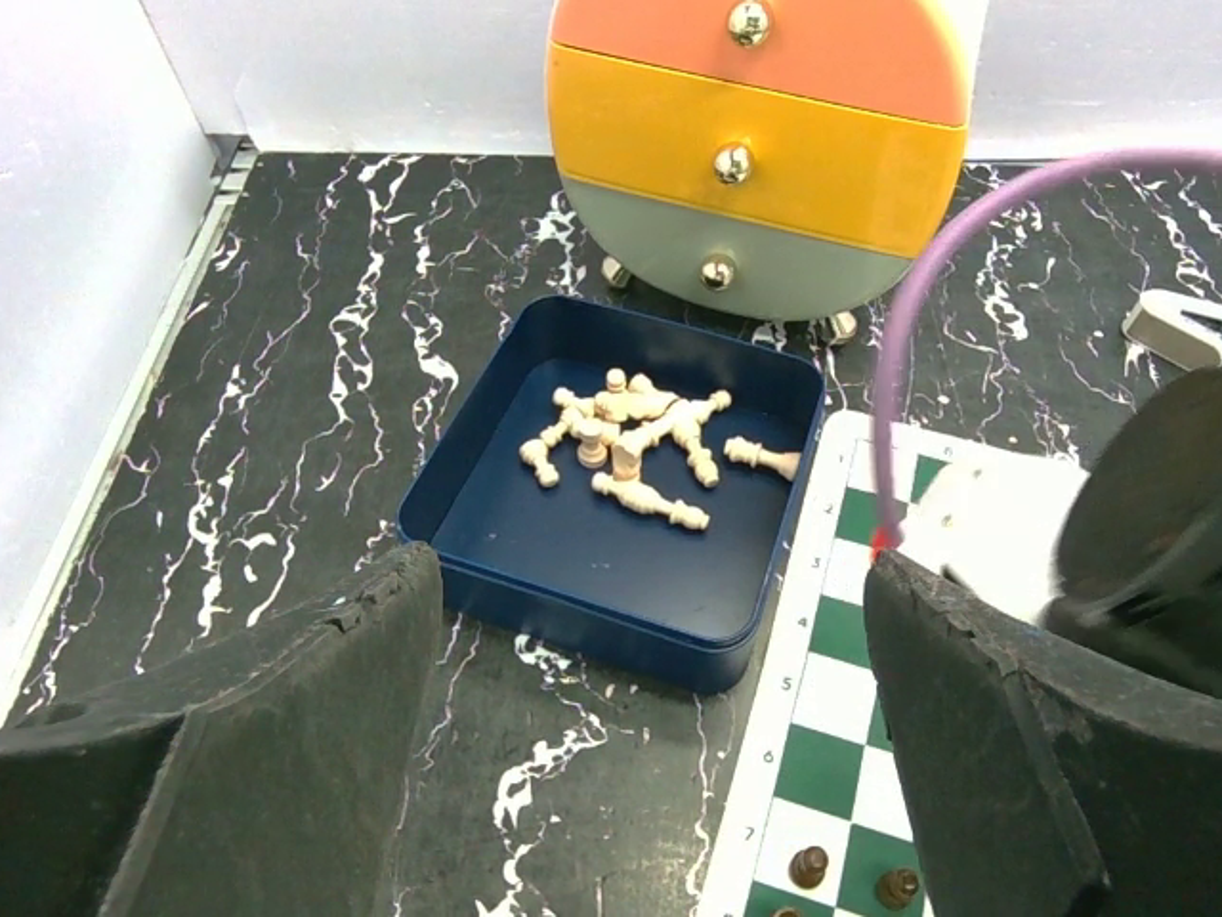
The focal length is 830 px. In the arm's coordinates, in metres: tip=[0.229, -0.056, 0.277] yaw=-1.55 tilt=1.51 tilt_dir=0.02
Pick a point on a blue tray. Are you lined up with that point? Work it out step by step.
Blue tray: at (674, 583)
Spot straight below the gripper: (636, 862)
Error right in the image ≈ 0.019 m
Error up in the image ≈ 0.137 m
Image right, in the arm's axes = (cos(yaw), sin(yaw)) = (cos(-1.55), sin(-1.55)) = (0.021, -1.000)
Image up, in the arm's axes = (-sin(yaw), cos(yaw)) = (1.000, 0.021)
Move = error right × image right + error up × image up = 0.019 × (0.021, -1.000) + 0.137 × (1.000, 0.021) = (0.137, -0.016) m
Target = tip + move = (0.229, -0.056) + (0.137, -0.016) = (0.366, -0.072) m
Distance to move = √(0.137² + (-0.016)²) = 0.138 m
Lined up (within 0.02 m)? 0.138 ≥ 0.02, so no
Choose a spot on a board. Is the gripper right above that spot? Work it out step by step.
Board: at (816, 793)
Spot straight below the gripper: (636, 862)
Error right in the image ≈ 0.084 m
Error up in the image ≈ 0.029 m
Image right, in the arm's axes = (cos(yaw), sin(yaw)) = (cos(-1.55), sin(-1.55)) = (0.021, -1.000)
Image up, in the arm's axes = (-sin(yaw), cos(yaw)) = (1.000, 0.021)
Move = error right × image right + error up × image up = 0.084 × (0.021, -1.000) + 0.029 × (1.000, 0.021) = (0.031, -0.083) m
Target = tip + move = (0.229, -0.056) + (0.031, -0.083) = (0.260, -0.139) m
Distance to move = √(0.031² + (-0.083)²) = 0.089 m
Lined up (within 0.02 m)? 0.089 ≥ 0.02, so no
